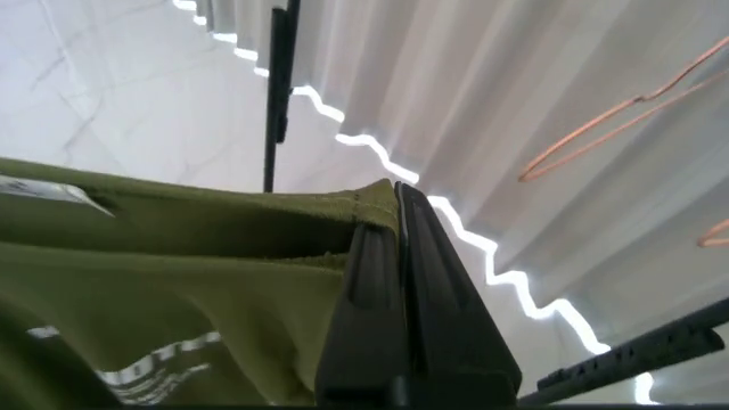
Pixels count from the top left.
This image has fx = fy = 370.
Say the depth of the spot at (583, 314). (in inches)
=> It's roughly 48.5in from the lens.
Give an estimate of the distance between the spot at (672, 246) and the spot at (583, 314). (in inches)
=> roughly 15.6in
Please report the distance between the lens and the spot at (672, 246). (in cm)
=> Approximately 94.6cm.
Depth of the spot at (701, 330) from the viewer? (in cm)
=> Around 39.3cm.
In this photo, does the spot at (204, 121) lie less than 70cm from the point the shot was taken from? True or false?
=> False
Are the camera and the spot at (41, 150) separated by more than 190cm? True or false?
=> False
